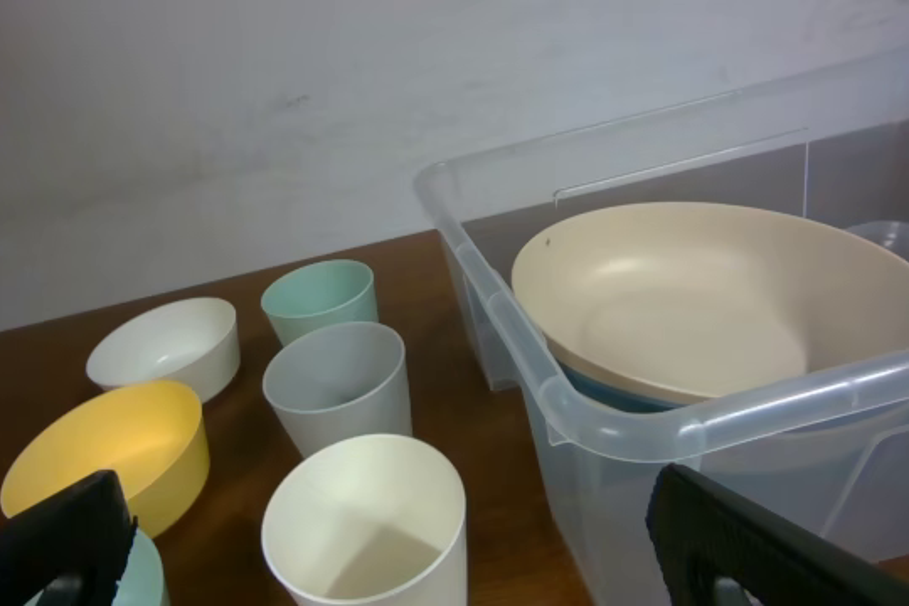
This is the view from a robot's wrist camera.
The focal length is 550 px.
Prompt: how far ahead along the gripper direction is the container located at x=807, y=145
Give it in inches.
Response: 13.1

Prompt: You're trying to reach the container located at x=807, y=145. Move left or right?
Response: right

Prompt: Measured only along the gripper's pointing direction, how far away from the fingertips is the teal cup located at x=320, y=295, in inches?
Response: 11.4

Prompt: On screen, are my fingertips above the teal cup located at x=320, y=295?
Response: no

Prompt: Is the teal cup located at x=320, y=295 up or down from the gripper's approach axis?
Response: down

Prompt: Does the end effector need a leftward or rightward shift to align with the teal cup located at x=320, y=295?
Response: left

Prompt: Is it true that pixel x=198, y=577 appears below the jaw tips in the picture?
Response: yes

